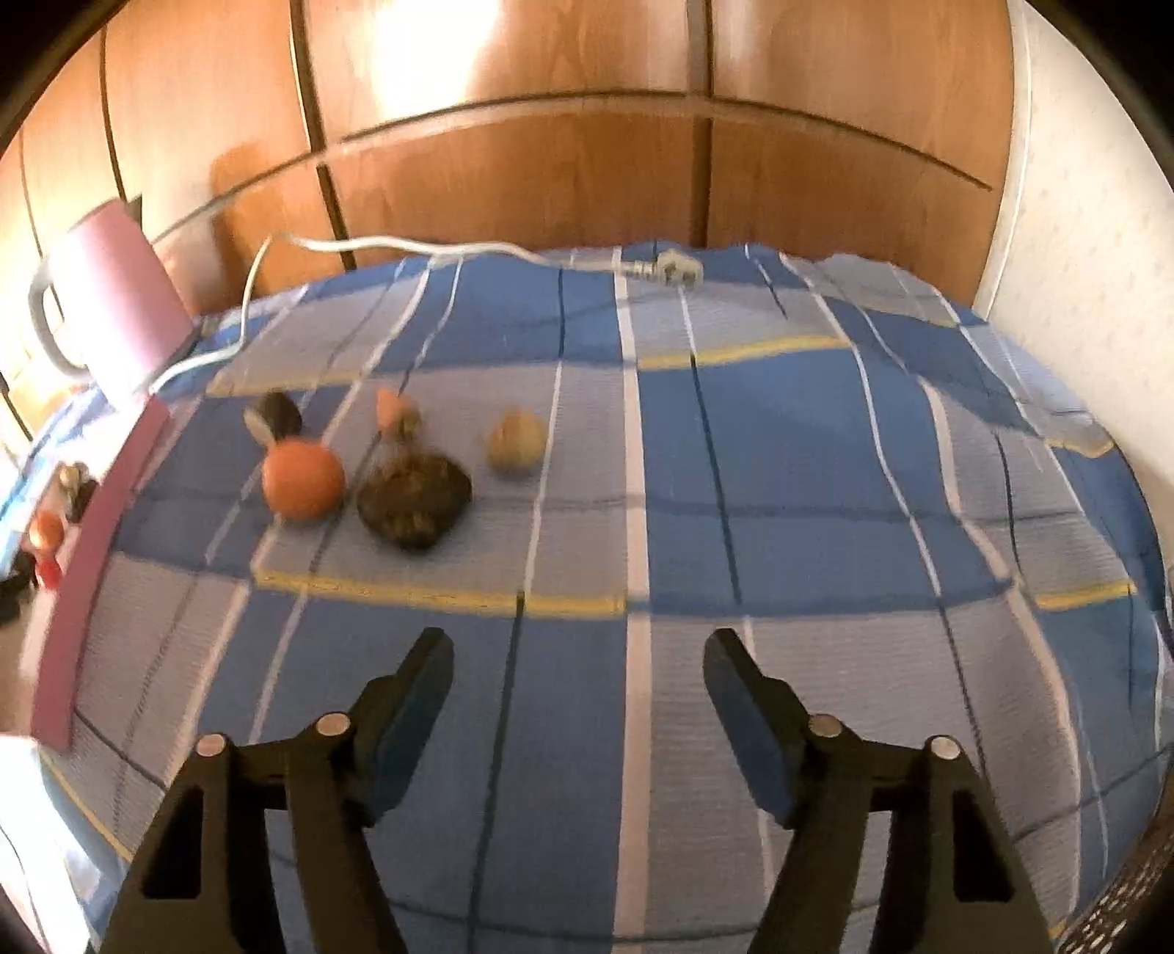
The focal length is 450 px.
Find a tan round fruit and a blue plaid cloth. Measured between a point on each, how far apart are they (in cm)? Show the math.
Tan round fruit: at (516, 439), depth ≈ 18.5 cm
Blue plaid cloth: at (734, 455), depth ≈ 19.8 cm
Difference across the image ≈ 9.7 cm
Depth difference = 19.8 - 18.5 = 1.3 cm
Total distance = √(difference across the image² + depth difference²) = √(9.7² + 1.3²) = 9.8 cm
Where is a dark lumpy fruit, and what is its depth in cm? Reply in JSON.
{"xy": [414, 500], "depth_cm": 16.2}
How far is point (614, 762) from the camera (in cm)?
11.6
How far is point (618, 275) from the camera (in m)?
0.274
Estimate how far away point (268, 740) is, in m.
0.117
